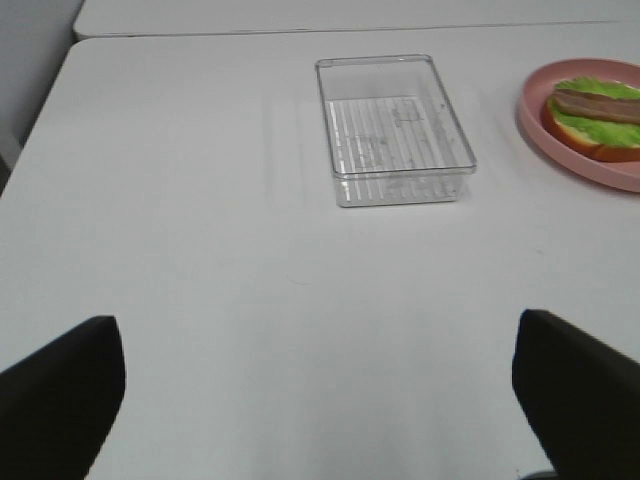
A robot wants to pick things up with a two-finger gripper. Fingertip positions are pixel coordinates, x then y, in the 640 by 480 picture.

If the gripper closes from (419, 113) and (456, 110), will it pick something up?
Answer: Yes

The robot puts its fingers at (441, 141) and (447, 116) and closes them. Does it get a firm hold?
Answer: No

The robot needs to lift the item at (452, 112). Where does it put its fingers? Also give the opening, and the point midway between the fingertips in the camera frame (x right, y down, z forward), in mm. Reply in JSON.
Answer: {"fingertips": [[424, 130], [464, 127]], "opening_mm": 44, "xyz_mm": [133, -94, 521]}

